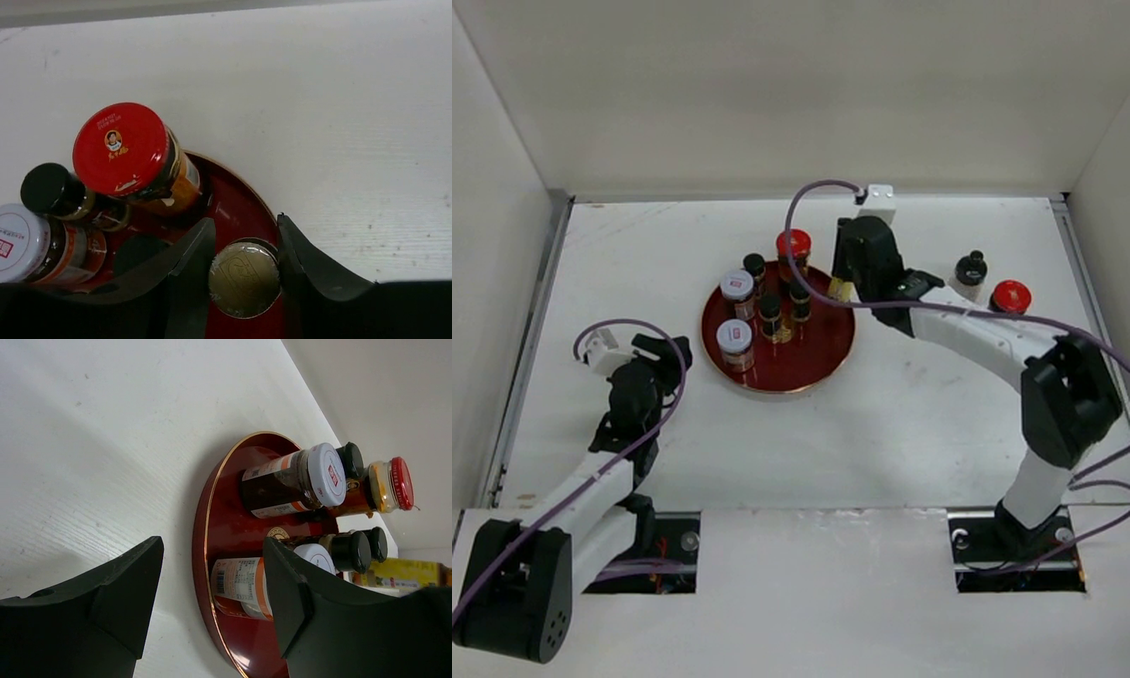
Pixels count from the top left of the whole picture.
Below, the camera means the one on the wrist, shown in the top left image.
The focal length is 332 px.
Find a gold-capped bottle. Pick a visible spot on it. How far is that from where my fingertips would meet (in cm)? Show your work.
Where the fingertips would meet: at (245, 225), depth: about 14.9 cm
Gold-capped bottle: at (244, 279), depth: about 12.7 cm
Forward = object depth - fingertip depth = 12.7 - 14.9 = -2.2 cm
Right of the fingertips: about 0.0 cm
Down from the fingertips: about 1.8 cm
Distance = sqrt(forward^2 + right^2 + down^2) = sqrt((-2.2)^2 + 0.0^2 + 1.8^2) = 2.8 cm
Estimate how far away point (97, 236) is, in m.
0.325
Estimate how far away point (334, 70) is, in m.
0.368
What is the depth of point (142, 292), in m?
0.067
